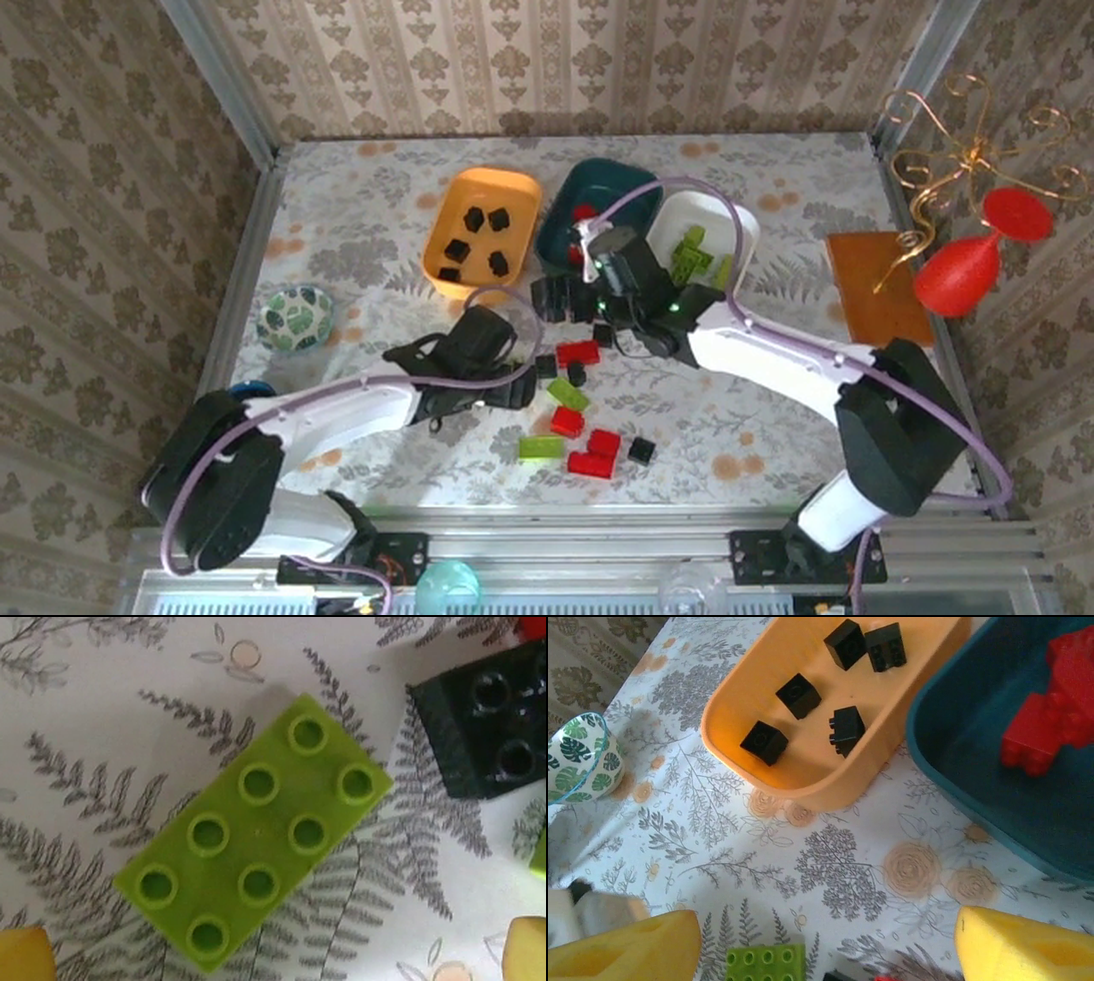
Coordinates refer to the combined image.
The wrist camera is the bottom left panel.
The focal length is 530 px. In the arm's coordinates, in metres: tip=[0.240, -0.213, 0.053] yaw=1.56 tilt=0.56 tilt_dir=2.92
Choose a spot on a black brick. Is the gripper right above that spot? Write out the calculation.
Black brick: at (508, 715)
Spot straight below the gripper: (261, 919)
Gap right in the picture ≈ 0.056 m
Gap up in the picture ≈ 0.046 m
Picture right, in the arm's axes = (cos(yaw), sin(yaw)) = (cos(1.56), sin(1.56)) = (0.011, 1.000)
Picture up, in the arm's axes = (-sin(yaw), cos(yaw)) = (-1.000, 0.011)
Move = gap right × picture right + gap up × picture up = 0.056 × (0.011, 1.000) + 0.046 × (-1.000, 0.011) = (-0.045, 0.057) m
New position = tip + move = (0.240, -0.213) + (-0.045, 0.057) = (0.195, -0.156) m
Distance to move = √((-0.045)² + 0.057²) = 0.073 m
Lined up (within 0.02 m)? 0.073 ≥ 0.02, so no
